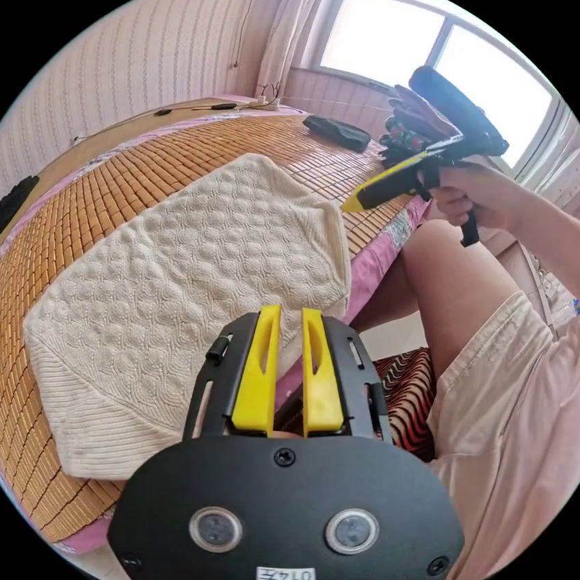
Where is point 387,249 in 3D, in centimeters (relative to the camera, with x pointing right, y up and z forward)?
(22.6, 9.6, 41.3)

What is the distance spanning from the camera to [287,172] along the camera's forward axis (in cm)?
46.8

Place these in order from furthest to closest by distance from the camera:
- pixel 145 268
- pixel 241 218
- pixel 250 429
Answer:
pixel 241 218
pixel 145 268
pixel 250 429

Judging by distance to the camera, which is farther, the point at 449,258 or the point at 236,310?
the point at 449,258

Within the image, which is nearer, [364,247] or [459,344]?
[459,344]

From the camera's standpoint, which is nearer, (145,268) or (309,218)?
(145,268)

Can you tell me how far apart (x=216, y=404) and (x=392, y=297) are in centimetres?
56.8

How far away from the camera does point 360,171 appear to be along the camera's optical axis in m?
0.588

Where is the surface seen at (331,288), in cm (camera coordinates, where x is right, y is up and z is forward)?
(6.2, 0.3, 28.6)

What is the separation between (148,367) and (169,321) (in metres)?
0.061

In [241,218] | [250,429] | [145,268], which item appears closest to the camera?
[250,429]

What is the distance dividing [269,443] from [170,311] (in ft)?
0.711

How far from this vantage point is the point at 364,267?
357 millimetres

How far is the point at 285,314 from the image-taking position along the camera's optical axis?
0.812ft

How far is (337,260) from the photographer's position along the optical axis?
0.305m

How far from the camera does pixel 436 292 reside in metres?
0.324

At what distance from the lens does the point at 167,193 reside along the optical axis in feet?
1.188

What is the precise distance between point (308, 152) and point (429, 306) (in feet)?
2.047

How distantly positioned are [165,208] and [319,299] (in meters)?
0.281

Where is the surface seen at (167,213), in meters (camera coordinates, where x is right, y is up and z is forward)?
(-0.192, 0.124, 0.256)

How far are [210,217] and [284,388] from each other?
27.2 cm

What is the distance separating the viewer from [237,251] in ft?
0.917

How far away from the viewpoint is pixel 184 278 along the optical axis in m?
0.236
